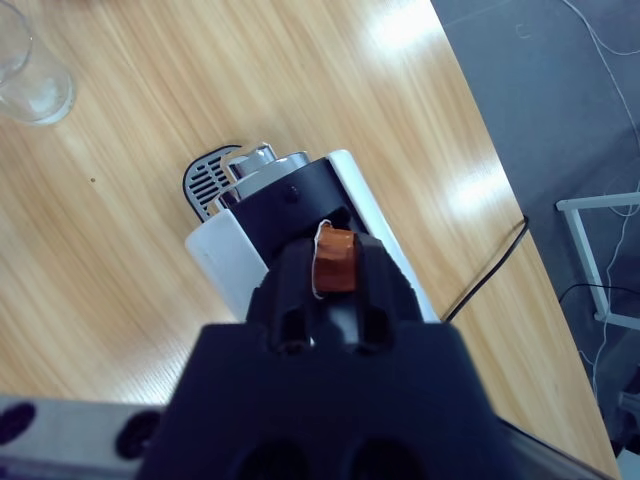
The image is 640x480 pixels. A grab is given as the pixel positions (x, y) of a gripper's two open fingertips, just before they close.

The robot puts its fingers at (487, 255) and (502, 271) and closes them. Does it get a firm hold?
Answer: Yes

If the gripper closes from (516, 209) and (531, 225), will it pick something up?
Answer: No

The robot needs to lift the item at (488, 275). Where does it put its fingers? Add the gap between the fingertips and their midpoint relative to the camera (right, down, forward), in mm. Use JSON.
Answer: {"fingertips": [[483, 259], [495, 281]], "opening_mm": 41, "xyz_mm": [239, 25, 441]}

